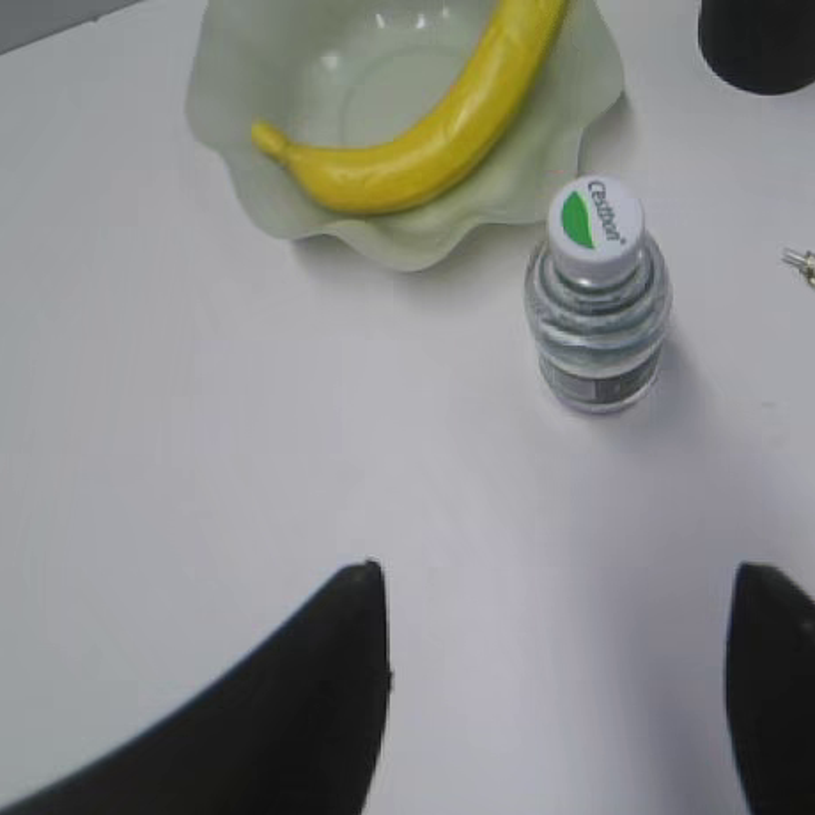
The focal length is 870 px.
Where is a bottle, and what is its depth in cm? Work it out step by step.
Position in the image: (599, 296)
Edge pixels: (525, 294), (670, 294)
Span in the image = 670 − 525 = 145 px
Physical span ≈ 5.5 cm
Distance = focal length × physical span ÷ span in the image = 870 × 5.5 ÷ 145 = 33.0 cm
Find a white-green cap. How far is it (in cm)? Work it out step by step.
Position in the image: (596, 222)
Edge pixels: (585, 279), (607, 177)
Span in the image = √((607 − 585)² + (279 − 177)²) = 104 px
Physical span ≈ 3.3 cm
Distance = focal length × physical span ÷ span in the image = 870 × 3.3 ÷ 104 = 27.6 cm
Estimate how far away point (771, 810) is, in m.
0.10
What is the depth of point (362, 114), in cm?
48.7
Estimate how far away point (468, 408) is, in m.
0.44
